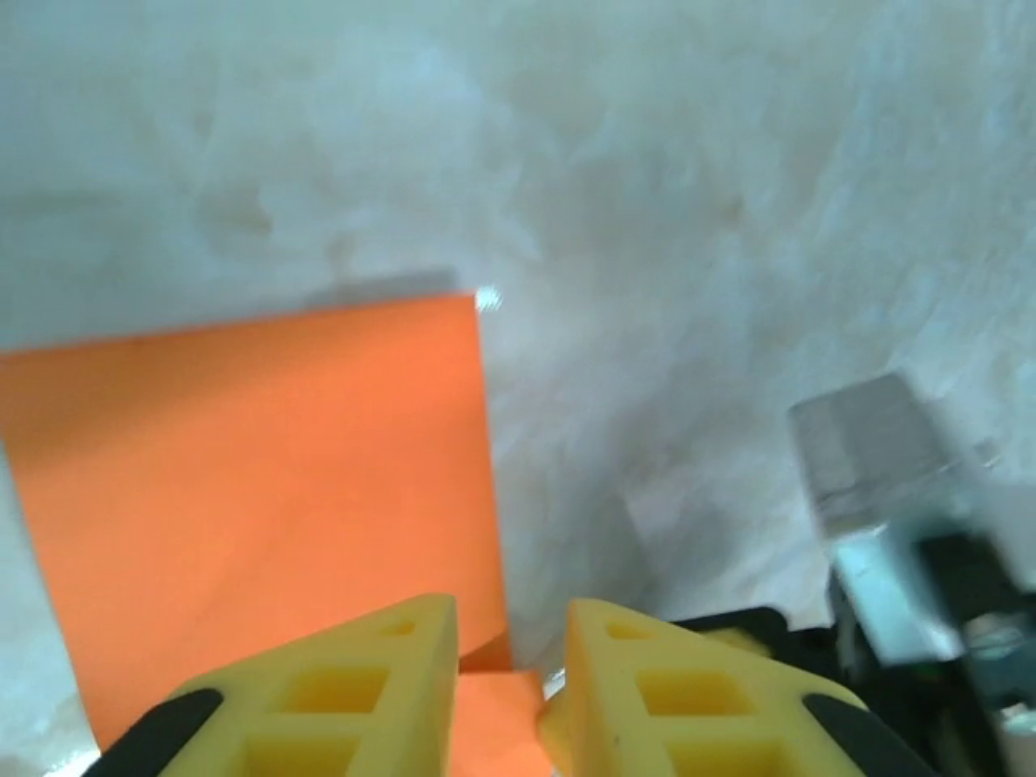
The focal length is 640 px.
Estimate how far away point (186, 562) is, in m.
0.13
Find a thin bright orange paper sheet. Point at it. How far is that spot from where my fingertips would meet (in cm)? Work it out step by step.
Where the fingertips would meet: pixel (513, 626), depth: about 9.4 cm
Thin bright orange paper sheet: pixel (243, 486), depth: about 13.6 cm
Forward = object depth - fingertip depth = 13.6 - 9.4 = 4.2 cm
Right of the fingertips: about -5.7 cm
Down from the fingertips: about -1.4 cm
Straight-line distance = sqrt(forward^2 + right^2 + down^2) = sqrt(4.2^2 + (-5.7)^2 + (-1.4)^2) = 7.2 cm
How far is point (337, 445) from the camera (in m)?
0.15
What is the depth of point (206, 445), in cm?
13.1
